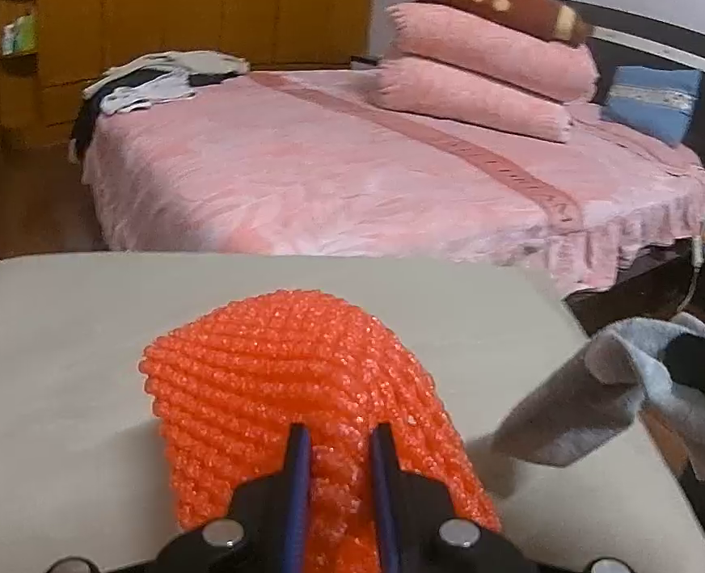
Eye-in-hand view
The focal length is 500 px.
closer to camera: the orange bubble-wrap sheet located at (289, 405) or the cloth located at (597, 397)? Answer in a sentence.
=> From the camera's viewpoint, the closer of the orange bubble-wrap sheet located at (289, 405) and the cloth located at (597, 397) is the orange bubble-wrap sheet.
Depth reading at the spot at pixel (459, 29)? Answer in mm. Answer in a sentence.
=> The z-distance from the camera to the spot at pixel (459, 29) is 1271mm.
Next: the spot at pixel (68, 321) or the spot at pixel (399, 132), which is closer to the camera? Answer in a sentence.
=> In the depth comparison of the spot at pixel (68, 321) and the spot at pixel (399, 132), the closer one is the spot at pixel (68, 321).
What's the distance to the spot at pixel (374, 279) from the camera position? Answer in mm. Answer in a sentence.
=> In camera coordinates, the spot at pixel (374, 279) has a depth of 469mm.
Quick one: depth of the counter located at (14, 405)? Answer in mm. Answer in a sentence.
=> The z-distance from the camera to the counter located at (14, 405) is 278mm.
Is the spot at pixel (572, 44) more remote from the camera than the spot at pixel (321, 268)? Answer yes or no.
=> yes
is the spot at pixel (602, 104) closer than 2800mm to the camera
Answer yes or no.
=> yes
